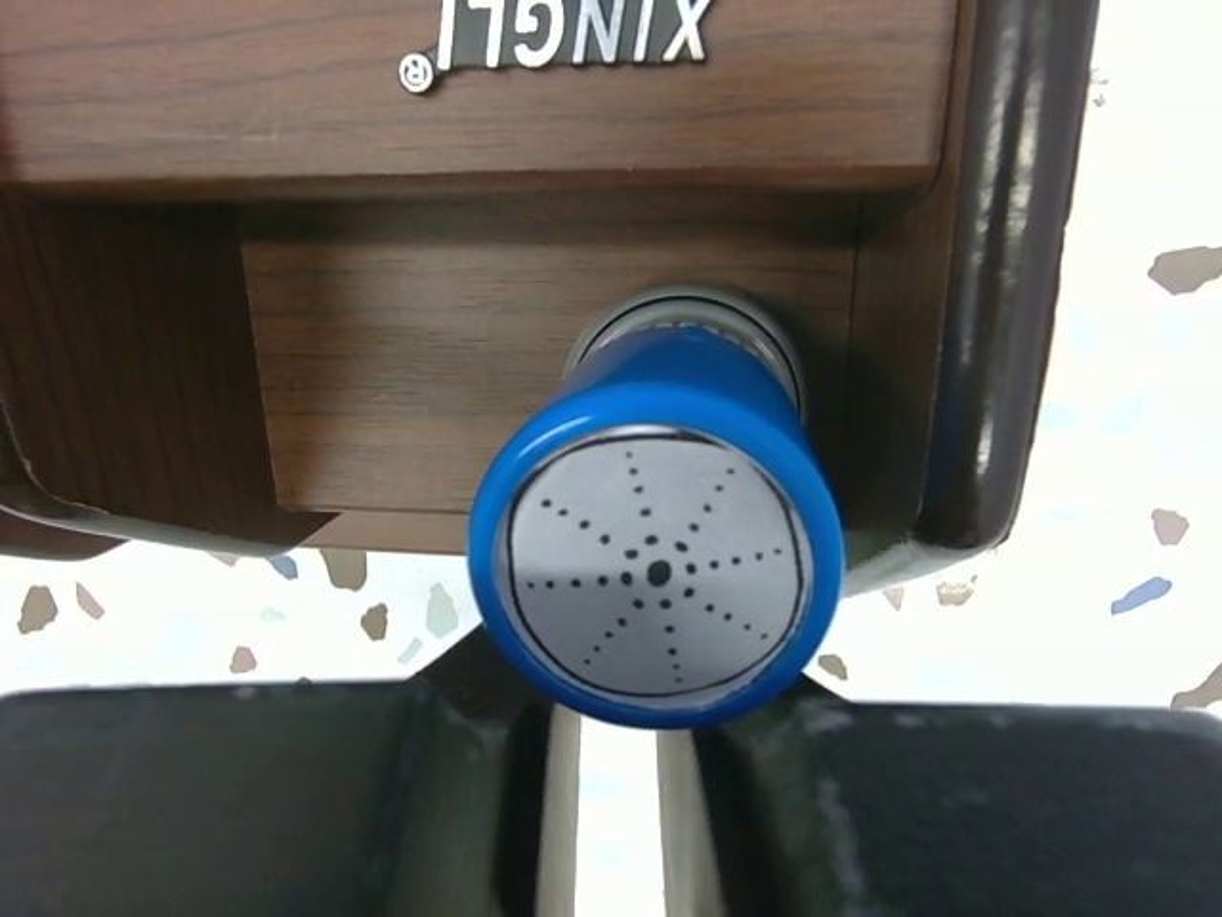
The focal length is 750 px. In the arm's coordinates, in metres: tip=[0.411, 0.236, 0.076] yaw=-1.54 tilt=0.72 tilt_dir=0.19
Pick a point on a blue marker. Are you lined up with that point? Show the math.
Blue marker: pixel (653, 554)
Spot straight below the gripper: (651, 499)
Offset right in the image ~ 0.016 m
Offset up in the image ~ 0.028 m, ignoring height (the point only appears below the landing spot because of the viewpoint)
Image right, in the arm's axes = (cos(yaw), sin(yaw)) = (cos(-1.54), sin(-1.54)) = (0.031, -1.000)
Image up, in the arm's axes = (-sin(yaw), cos(yaw)) = (1.000, 0.031)
Move = offset right * image right + offset up * image up = 0.016 * (0.031, -1.000) + 0.028 * (1.000, 0.031) = (0.028, -0.015) m
Goal = tip + move = (0.411, 0.236) + (0.028, -0.015) = (0.439, 0.221) m
Distance to move = sqrt(0.028**2 + (-0.015)**2) = 0.032 m
Lined up (within 0.02 m)? 0.032 >= 0.02, so no
